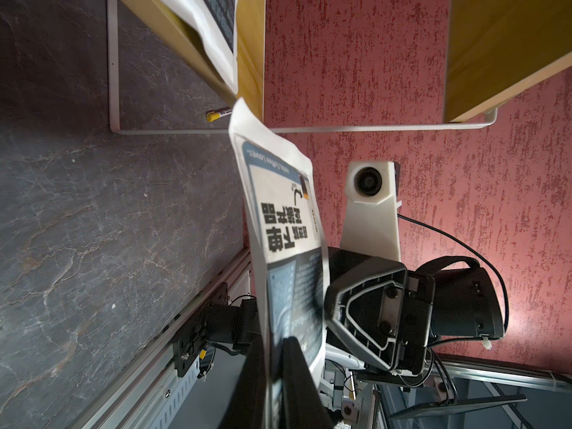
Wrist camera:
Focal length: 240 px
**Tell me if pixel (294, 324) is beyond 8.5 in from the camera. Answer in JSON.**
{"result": false}

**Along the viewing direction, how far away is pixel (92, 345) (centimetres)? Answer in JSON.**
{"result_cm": 23.2}

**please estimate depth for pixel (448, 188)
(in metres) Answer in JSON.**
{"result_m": 0.663}

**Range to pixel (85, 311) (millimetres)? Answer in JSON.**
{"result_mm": 223}

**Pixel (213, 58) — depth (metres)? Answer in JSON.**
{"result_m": 0.119}

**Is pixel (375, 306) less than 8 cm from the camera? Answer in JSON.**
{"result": false}

